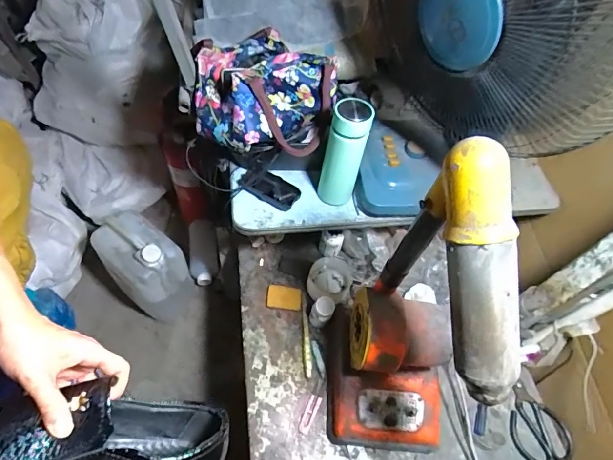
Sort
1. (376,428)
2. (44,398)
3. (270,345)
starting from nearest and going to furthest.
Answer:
(44,398)
(376,428)
(270,345)

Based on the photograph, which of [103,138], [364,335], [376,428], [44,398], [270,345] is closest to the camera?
[44,398]

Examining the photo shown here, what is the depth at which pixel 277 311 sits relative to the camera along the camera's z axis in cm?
80.7

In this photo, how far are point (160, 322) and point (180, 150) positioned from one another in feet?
1.70

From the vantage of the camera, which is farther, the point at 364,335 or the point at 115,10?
the point at 115,10

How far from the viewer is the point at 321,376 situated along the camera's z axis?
28.94 inches

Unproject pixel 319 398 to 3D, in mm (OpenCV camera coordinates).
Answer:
(23, 316, 715)

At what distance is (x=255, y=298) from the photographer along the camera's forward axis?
81.5cm

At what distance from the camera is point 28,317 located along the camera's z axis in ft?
1.03

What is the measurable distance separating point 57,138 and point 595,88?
1.42 m

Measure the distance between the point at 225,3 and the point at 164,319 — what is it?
0.86 metres

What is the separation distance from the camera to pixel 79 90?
112.2cm

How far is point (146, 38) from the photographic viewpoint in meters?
1.20

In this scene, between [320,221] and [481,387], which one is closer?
[481,387]

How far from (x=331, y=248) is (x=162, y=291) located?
1.572 ft

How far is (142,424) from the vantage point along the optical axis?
1.227 feet

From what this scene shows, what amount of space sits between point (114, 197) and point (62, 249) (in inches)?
9.11

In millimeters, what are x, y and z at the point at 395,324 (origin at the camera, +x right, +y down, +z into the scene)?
(129, 139, 566)

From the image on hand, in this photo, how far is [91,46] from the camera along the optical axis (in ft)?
3.59

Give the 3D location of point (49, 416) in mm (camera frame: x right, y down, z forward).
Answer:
(-208, 150, 298)

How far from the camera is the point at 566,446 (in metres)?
0.71

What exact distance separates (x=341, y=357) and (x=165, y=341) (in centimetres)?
63.8

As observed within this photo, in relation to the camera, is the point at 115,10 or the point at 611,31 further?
the point at 115,10
